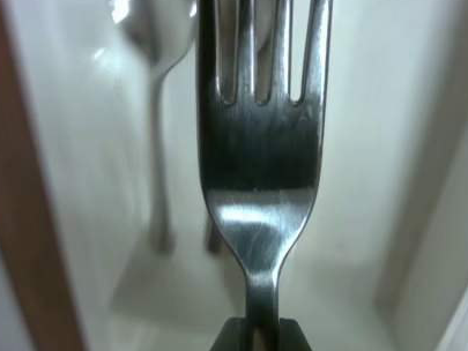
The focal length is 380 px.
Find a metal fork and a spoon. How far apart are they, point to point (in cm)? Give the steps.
Metal fork: at (259, 135), depth ≈ 8.2 cm
Spoon: at (151, 14), depth ≈ 18.9 cm
Difference across the image ≈ 9.6 cm
Depth difference = 18.9 − 8.2 = 10.7 cm
Total distance = √(difference across the image² + depth difference²) = √(9.6² + 10.7²) = 14.4 cm
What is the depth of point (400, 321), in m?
0.239
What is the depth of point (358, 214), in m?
0.225
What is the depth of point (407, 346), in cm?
22.9
